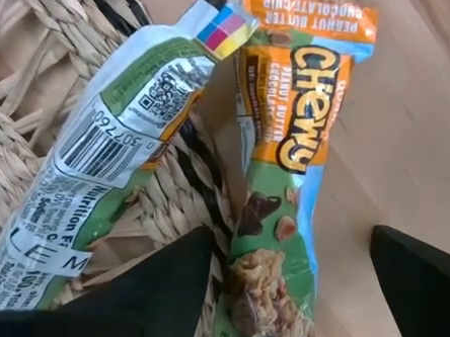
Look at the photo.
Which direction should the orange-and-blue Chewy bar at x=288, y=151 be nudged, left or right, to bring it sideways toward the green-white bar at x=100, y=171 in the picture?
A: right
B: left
B
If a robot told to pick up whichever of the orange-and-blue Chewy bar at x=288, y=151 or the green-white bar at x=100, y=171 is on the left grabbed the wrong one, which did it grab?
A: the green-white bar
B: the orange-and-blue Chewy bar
B
